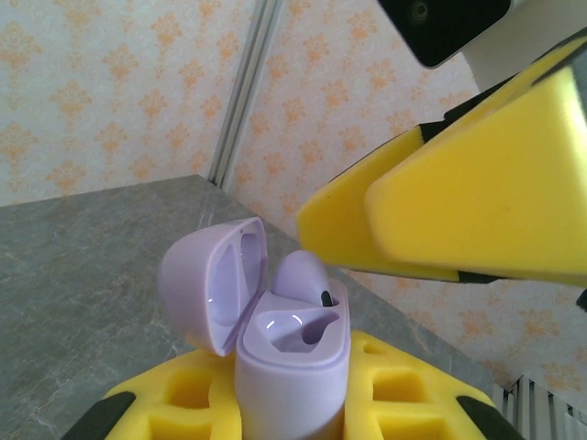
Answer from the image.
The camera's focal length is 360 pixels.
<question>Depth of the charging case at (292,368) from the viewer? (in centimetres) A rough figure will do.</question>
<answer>6</answer>
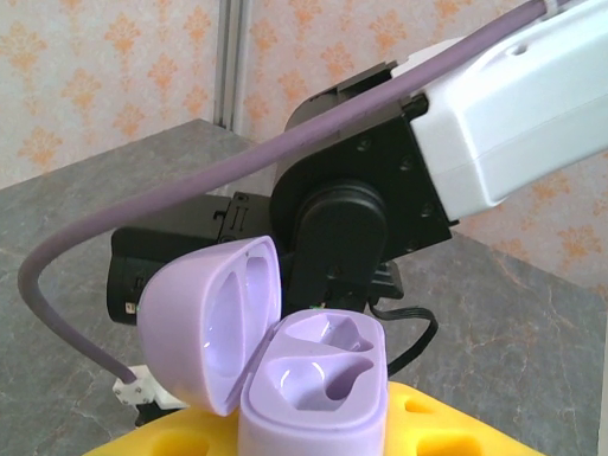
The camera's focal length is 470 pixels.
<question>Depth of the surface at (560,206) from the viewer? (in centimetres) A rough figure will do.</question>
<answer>63</answer>
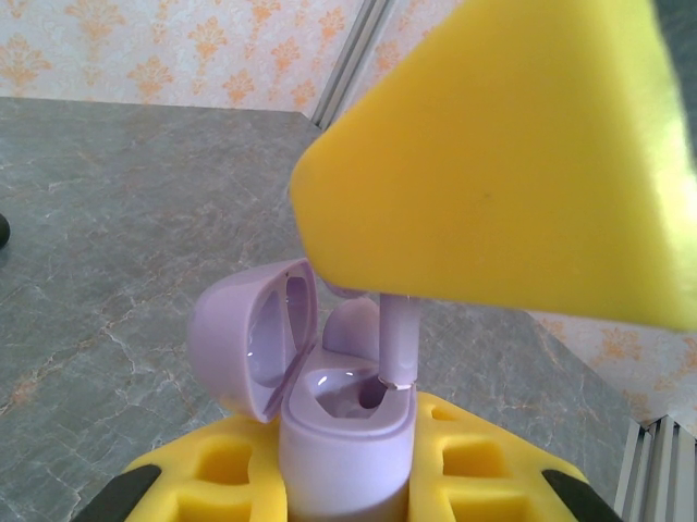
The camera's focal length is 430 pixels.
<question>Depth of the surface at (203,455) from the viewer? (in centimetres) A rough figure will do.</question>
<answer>7</answer>
